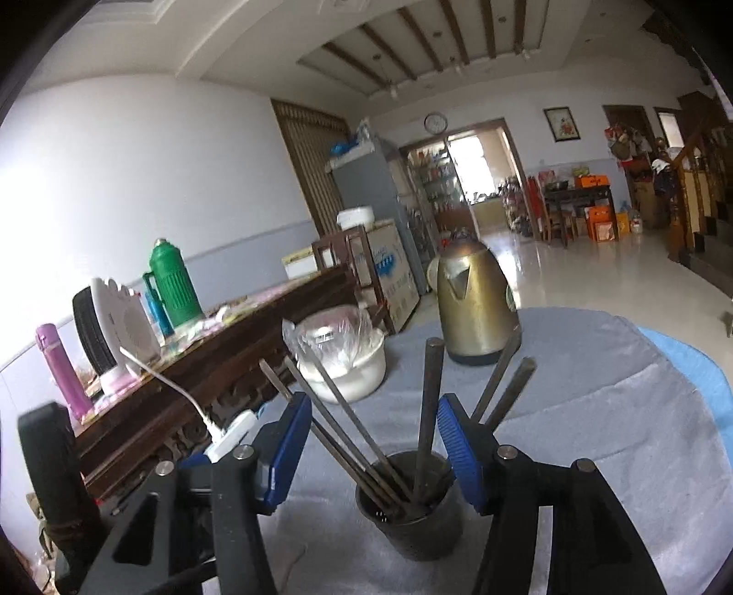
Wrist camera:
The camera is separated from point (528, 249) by 11.5 feet.
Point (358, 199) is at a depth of 9.8 feet.
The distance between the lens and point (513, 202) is 13.1 feet.
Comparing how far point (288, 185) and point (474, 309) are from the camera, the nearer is point (474, 309).
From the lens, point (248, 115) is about 6.3 feet away.
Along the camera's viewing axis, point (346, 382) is 1.7 feet out.
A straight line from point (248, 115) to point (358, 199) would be 5.1 feet long.
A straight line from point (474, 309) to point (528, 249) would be 12.5 feet long.
